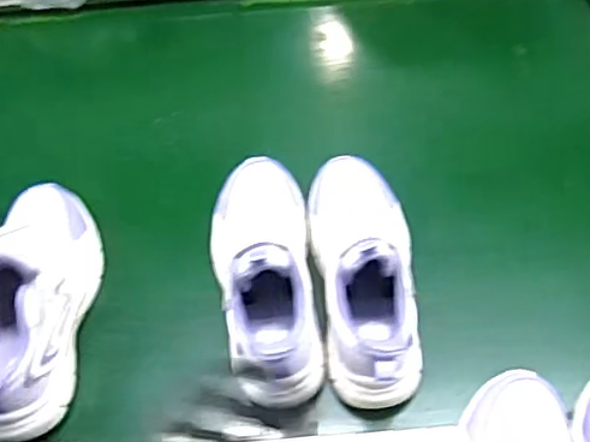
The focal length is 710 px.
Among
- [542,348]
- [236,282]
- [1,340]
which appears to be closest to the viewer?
[236,282]

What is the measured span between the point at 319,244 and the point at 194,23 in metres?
0.45

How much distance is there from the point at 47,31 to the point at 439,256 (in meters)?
0.58

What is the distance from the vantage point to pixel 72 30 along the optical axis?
3.089 ft

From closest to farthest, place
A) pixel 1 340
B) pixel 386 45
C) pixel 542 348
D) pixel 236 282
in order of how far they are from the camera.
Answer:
pixel 236 282, pixel 1 340, pixel 542 348, pixel 386 45

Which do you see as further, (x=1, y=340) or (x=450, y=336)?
(x=450, y=336)

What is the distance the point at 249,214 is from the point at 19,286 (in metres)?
0.22

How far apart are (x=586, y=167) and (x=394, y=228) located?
268mm

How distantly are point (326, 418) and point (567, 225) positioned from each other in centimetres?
36.7

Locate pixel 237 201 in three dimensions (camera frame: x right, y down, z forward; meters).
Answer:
(-0.057, -0.020, 0.704)

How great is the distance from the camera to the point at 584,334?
793 millimetres

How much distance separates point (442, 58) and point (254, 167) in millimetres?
327

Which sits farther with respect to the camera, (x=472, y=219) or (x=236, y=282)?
(x=472, y=219)

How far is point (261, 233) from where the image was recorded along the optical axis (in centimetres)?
70.5

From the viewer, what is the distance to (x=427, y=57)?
895 mm

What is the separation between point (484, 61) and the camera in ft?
2.84

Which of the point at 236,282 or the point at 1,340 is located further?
the point at 1,340

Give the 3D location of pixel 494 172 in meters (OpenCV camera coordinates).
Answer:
(0.238, -0.058, 0.836)

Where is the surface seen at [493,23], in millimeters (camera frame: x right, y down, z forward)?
(247, -246, 871)

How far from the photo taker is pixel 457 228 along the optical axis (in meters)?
0.85

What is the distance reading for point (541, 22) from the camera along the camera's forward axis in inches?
33.45

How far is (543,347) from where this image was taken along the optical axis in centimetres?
80.6

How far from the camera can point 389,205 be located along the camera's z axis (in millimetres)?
704
